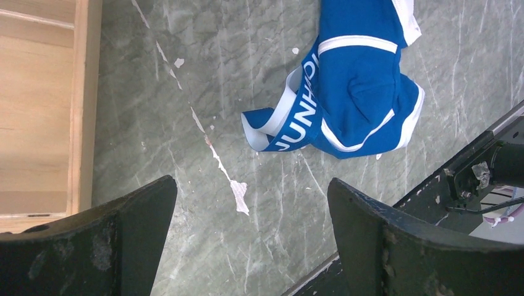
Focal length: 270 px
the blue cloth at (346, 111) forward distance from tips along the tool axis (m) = 0.113
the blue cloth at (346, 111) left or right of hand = right
